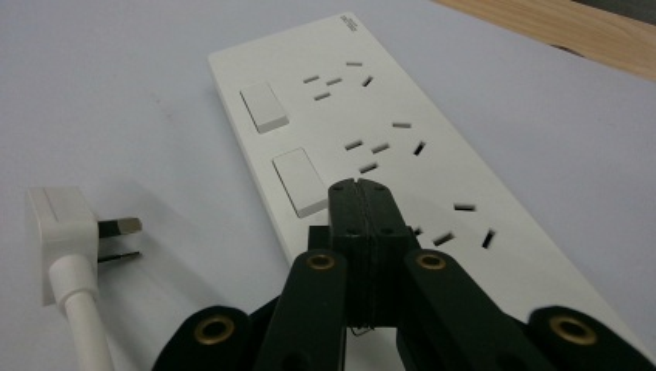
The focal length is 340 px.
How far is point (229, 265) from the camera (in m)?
0.139
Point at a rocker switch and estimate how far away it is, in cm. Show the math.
Position in the image: (299, 183)
Edges: (286, 189), (318, 174)
Apparent size = sqrt((318 - 286)**2 + (189 - 174)**2) = 35 px
True size ~ 1.4 cm
Distance = focal length * true size / apparent size = 340 * 1.4 / 35 = 13.6 cm
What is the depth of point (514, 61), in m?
0.197
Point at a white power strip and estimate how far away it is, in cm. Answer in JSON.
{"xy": [372, 132], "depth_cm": 14.1}
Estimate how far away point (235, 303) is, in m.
0.131
